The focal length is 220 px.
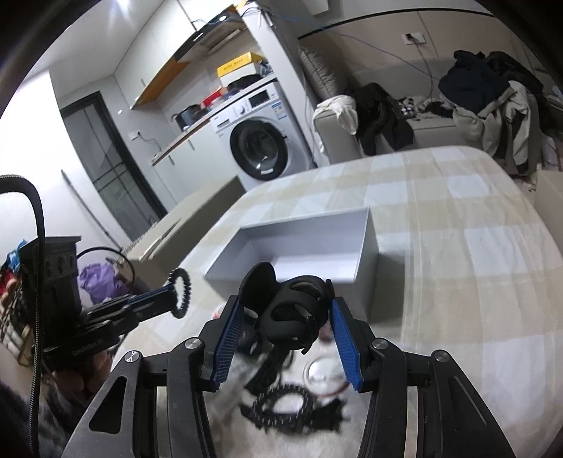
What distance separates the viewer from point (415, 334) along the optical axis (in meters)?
0.152

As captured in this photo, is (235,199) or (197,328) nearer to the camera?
(197,328)

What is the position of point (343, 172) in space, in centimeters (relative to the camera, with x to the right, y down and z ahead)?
(12.9, -16.9, 47.8)

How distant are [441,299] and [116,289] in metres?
1.479

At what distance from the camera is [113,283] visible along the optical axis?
39.42 inches

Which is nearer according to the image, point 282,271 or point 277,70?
point 282,271

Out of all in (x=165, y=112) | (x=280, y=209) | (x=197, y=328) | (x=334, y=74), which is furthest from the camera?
(x=165, y=112)

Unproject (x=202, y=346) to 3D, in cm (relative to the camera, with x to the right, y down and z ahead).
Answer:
(-3.3, 3.9, 7.3)

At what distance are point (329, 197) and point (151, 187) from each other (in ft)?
7.884

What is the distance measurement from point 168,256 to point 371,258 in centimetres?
50.1

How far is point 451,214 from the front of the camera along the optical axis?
0.231m

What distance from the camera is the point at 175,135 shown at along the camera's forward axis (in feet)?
7.330

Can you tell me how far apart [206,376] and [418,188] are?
0.373 metres

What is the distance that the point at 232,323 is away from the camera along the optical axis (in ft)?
0.313

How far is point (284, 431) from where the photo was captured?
13.0cm

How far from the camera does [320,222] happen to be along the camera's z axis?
0.820ft

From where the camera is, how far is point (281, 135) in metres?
1.237
